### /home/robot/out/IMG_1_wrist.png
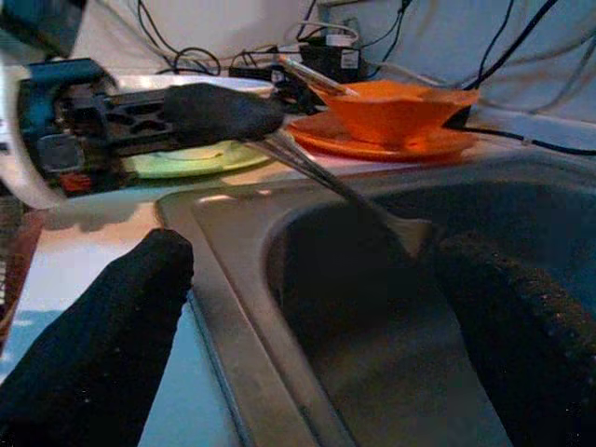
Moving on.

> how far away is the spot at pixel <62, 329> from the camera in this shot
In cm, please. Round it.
6 centimetres
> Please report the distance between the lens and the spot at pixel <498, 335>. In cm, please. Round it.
7 centimetres
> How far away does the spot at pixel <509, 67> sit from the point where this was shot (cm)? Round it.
49 centimetres
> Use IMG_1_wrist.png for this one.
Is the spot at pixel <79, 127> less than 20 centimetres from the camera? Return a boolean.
true
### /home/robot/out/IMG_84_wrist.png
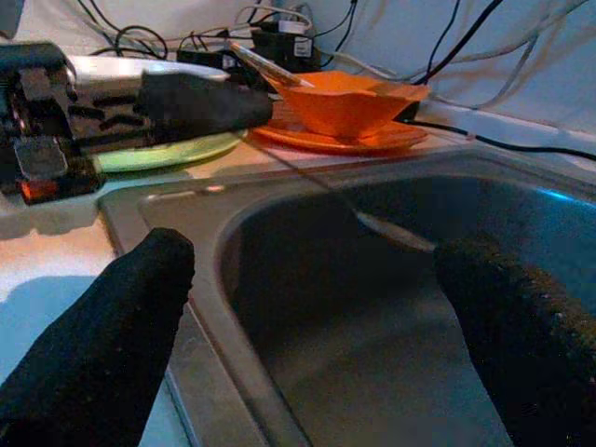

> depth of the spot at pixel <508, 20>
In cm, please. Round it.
44 centimetres
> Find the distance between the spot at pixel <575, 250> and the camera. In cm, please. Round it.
32 centimetres
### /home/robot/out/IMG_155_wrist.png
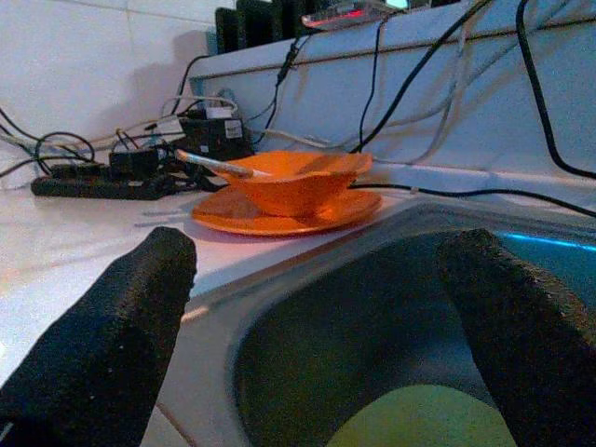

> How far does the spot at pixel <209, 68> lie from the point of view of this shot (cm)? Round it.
81 centimetres
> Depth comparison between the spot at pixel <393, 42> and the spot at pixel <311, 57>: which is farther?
the spot at pixel <311, 57>
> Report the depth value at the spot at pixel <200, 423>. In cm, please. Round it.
15 centimetres
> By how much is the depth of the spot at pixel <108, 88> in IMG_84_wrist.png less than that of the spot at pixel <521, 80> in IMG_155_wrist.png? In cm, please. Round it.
25 centimetres
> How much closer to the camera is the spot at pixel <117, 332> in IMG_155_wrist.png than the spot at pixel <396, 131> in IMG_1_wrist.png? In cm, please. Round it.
34 centimetres
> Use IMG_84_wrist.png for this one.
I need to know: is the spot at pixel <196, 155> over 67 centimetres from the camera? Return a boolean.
false
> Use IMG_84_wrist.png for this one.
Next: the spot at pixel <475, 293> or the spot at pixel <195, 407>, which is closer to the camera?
the spot at pixel <475, 293>
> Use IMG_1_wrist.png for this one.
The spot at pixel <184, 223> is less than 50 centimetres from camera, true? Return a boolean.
true
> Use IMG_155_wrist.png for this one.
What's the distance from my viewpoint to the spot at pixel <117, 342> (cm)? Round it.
6 centimetres
